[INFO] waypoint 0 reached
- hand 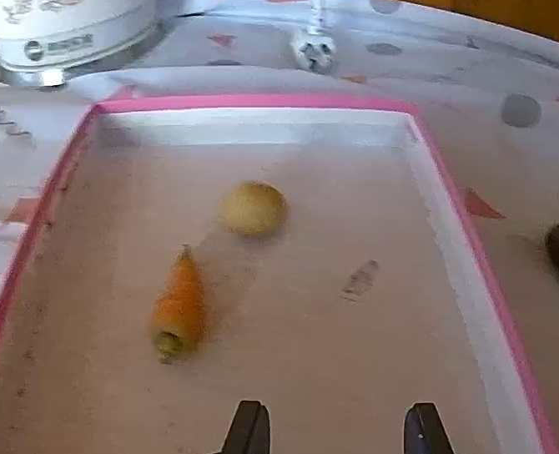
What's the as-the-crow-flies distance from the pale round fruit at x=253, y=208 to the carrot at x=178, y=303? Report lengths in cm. 6.7
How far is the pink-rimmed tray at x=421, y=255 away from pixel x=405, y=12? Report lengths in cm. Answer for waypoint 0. 29.4
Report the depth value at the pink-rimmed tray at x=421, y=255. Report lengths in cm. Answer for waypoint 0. 23.2
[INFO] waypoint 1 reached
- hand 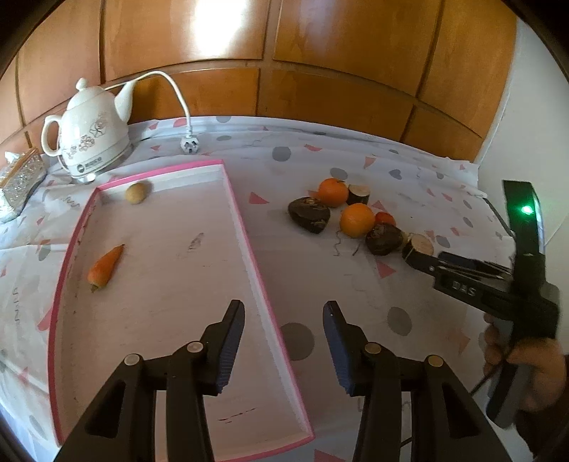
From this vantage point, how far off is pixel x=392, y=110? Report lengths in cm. 41.7
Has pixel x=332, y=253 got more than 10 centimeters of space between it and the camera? yes
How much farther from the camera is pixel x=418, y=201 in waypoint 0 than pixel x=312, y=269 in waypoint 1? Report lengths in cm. 5.6
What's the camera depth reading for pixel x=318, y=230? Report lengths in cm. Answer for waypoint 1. 23.4
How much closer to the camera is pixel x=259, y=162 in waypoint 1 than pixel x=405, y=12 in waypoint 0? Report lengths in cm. 11.6
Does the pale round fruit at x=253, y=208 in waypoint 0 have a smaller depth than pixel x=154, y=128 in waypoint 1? yes
